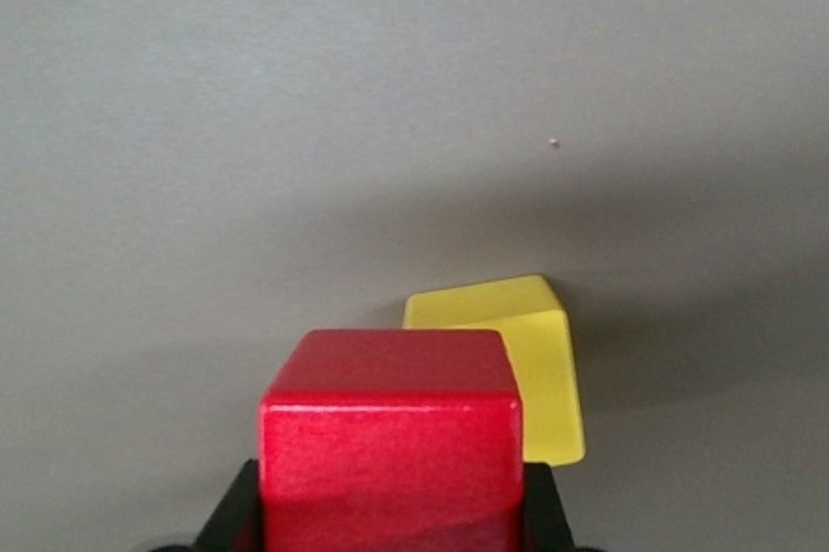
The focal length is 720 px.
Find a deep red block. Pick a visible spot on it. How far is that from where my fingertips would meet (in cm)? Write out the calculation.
Where the fingertips would meet: at (395, 499), depth ≈ 16.4 cm
Deep red block: at (389, 500), depth ≈ 14.4 cm
Forward = object depth - fingertip depth = 14.4 - 16.4 = -2.0 cm
Right of the fingertips ≈ 0.0 cm
Down from the fingertips ≈ -0.8 cm
Total distance = sqrt(forward^2 + right^2 + down^2) = sqrt((-2.0)^2 + 0.0^2 + (-0.8)^2) = 2.2 cm
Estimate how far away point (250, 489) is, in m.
0.14
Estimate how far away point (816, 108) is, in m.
0.25
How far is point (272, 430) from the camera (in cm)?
14.2
